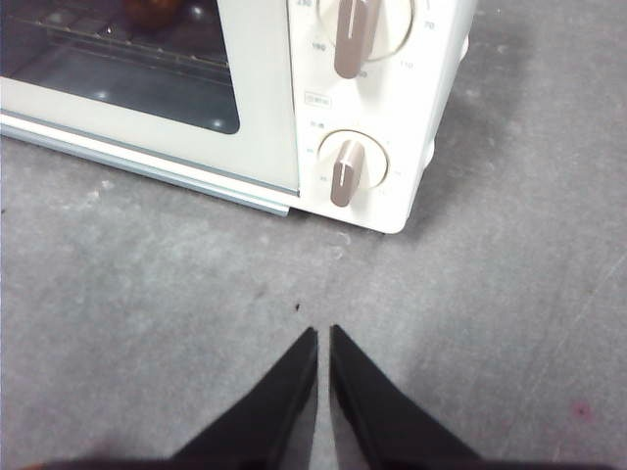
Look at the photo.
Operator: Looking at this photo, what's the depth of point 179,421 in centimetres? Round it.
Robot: 22
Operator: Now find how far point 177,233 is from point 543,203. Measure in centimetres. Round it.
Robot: 25
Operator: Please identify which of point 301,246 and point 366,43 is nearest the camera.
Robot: point 366,43
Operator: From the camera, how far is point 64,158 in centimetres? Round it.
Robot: 34
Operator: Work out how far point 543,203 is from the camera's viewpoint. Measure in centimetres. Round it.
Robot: 31
